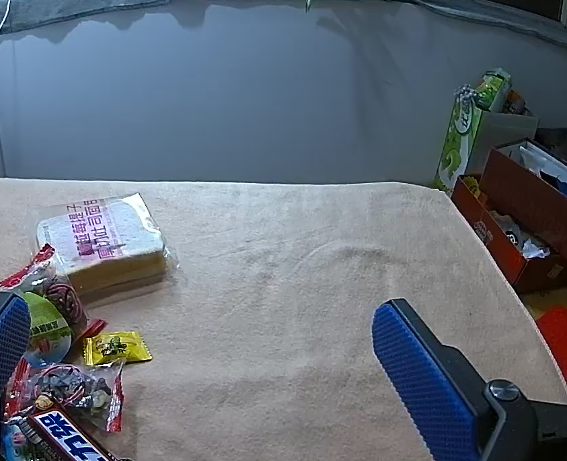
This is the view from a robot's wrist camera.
From this vantage point, how far off is the point at (x=196, y=73)?
(a) 1587 mm
(b) 3212 mm
(c) 388 mm
(d) 784 mm
Answer: d
So how far away from us is the point at (x=168, y=322) in this picture?
(a) 657 mm
(b) 309 mm
Answer: b
So how far is the point at (x=159, y=155) from the point at (x=282, y=193)?
(a) 134 mm
(b) 973 mm
(c) 260 mm
(d) 503 mm
Answer: d
Could you estimate how far the point at (x=397, y=114) is from the camera?
(a) 489 mm
(b) 919 mm
(c) 3244 mm
(d) 1726 mm
Answer: b
What is the depth value of the point at (x=159, y=155)?
(a) 7347 mm
(b) 3616 mm
(c) 876 mm
(d) 1779 mm
Answer: c
Which is closer to the camera if you compare the point at (x=239, y=13) and the point at (x=177, y=282)?
(a) the point at (x=239, y=13)
(b) the point at (x=177, y=282)
Answer: b
